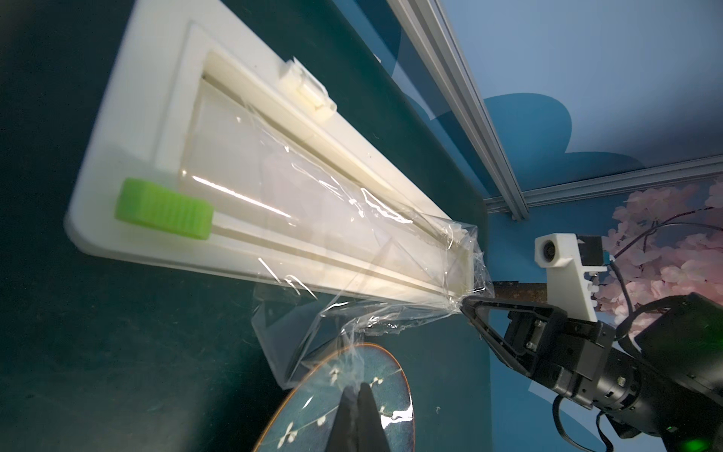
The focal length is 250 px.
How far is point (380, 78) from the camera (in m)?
0.307
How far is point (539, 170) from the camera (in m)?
0.549
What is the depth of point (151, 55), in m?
0.103
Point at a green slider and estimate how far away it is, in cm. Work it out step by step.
Location: (164, 208)
Opposite edges: (160, 230), (171, 189)
Size in the image = √((171 − 160)² + (230 − 189)²) = 42 px
True size ≈ 1.5 cm
Distance = focal length × true size ÷ size in the image = 250 × 1.5 ÷ 42 = 8.9 cm
